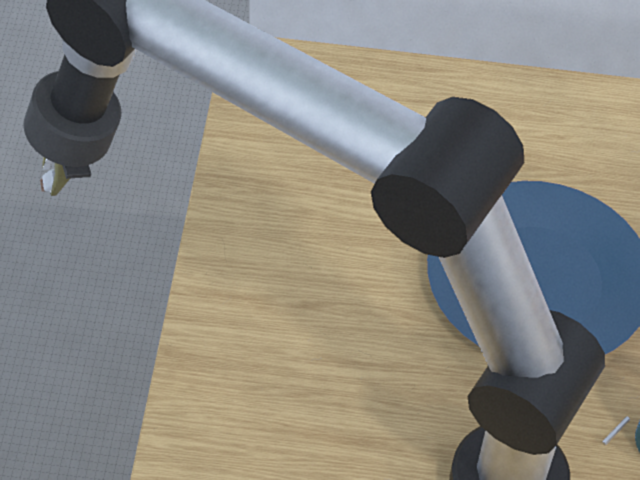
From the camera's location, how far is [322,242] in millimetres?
1632

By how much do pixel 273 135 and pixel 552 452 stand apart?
0.505 metres

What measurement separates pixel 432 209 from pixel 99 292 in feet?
4.515

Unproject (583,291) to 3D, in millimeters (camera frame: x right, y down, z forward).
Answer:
(261, 51, 1603)

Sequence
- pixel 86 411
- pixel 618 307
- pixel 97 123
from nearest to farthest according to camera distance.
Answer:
pixel 97 123
pixel 618 307
pixel 86 411

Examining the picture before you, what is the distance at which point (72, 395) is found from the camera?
2.358m

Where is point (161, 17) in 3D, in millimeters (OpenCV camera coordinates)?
(-126, -177, 1290)

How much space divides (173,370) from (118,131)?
3.837 feet

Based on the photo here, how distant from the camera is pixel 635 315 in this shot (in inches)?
61.90

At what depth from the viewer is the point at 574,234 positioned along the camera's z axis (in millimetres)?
1642

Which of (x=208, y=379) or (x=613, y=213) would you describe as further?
(x=613, y=213)

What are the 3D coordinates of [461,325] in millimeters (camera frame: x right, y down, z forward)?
(136, 82, 1557)

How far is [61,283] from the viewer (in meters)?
2.472

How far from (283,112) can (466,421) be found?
42.2 centimetres

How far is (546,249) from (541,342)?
1.240 ft

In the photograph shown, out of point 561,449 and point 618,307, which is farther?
point 618,307

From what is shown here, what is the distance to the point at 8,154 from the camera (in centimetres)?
261.5

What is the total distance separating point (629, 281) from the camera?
5.254 ft

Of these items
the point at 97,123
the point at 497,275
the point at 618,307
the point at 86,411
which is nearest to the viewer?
the point at 497,275

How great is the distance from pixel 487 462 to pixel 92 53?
1.599ft

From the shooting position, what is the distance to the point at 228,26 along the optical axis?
127.1 centimetres

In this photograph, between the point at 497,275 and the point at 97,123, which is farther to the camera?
the point at 97,123

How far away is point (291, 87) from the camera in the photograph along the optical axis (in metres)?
1.229
